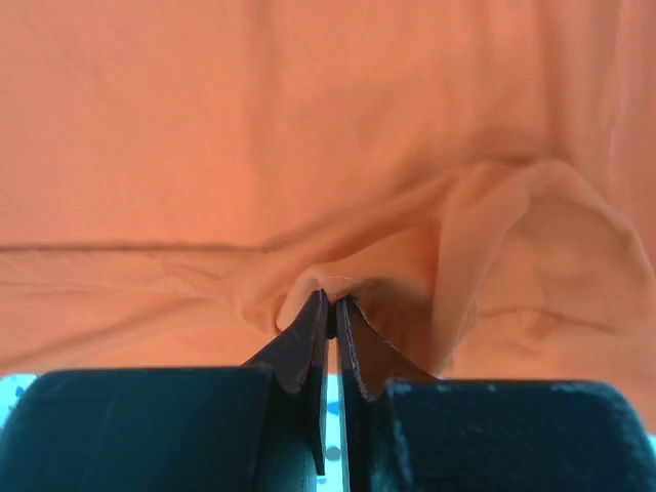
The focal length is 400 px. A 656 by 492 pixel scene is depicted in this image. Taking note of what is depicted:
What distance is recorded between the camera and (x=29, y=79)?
0.217m

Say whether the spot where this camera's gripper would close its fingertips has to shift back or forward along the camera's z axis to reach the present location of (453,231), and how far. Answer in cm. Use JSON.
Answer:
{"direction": "forward", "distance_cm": 3.3}

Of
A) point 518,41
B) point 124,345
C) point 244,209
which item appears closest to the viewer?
point 518,41

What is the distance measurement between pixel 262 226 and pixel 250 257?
0.021 metres

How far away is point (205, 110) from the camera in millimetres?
199

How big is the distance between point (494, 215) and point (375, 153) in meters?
0.060

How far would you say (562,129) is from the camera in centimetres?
16.4

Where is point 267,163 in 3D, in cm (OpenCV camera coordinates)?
(-3.5, -4.5, 20.2)

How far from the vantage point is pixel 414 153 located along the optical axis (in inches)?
7.18

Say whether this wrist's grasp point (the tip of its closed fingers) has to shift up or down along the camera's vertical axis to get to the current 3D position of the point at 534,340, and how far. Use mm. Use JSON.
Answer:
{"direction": "down", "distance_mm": 26}

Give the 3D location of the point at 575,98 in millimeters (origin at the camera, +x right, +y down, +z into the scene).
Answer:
(95, -61, 159)

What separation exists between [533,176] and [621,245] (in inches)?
1.93

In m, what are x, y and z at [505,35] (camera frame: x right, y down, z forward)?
(0.066, -0.085, 0.156)

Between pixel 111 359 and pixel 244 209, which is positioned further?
pixel 111 359

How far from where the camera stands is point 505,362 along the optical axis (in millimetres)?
205

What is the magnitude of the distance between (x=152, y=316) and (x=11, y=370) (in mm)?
169

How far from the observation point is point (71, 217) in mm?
248

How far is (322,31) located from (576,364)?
0.641 feet

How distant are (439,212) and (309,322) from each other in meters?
0.102

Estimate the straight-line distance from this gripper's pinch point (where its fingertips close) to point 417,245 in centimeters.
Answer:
5.9

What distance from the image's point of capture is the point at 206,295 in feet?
0.802

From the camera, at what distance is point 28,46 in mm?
210

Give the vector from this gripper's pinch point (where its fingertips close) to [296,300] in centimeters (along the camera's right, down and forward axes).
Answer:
(-1.9, 0.8, 6.3)

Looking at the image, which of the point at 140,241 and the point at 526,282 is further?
the point at 140,241

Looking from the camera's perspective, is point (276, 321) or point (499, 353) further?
point (276, 321)

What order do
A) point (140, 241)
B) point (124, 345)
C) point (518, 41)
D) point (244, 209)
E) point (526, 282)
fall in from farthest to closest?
point (124, 345)
point (140, 241)
point (244, 209)
point (526, 282)
point (518, 41)

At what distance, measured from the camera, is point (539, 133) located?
0.167 meters
